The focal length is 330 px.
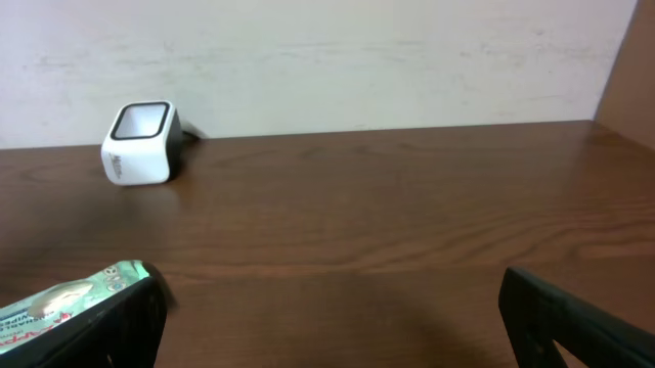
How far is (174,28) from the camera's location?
0.496 m

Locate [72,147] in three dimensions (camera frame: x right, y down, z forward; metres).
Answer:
(-0.445, -0.061, 0.580)

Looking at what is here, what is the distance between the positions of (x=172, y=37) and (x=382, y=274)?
46.2 cm

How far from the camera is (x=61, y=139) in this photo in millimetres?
581

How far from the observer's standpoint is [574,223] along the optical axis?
1.177 feet

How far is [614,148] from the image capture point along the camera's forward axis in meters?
0.503

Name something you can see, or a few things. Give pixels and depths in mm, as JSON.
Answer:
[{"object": "scanner", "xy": [142, 129], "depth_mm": 464}]

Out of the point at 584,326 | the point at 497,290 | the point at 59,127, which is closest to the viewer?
the point at 584,326

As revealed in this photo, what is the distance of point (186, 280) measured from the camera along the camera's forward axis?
0.311m

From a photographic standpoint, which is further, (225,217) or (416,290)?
(225,217)

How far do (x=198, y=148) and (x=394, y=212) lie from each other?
350mm

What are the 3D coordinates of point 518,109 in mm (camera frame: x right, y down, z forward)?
(344, -129, 586)

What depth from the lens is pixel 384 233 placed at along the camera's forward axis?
357mm

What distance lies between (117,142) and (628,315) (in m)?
0.567

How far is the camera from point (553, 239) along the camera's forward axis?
338 mm

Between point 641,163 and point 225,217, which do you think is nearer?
point 225,217

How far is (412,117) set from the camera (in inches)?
23.01

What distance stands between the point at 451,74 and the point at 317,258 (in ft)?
1.314
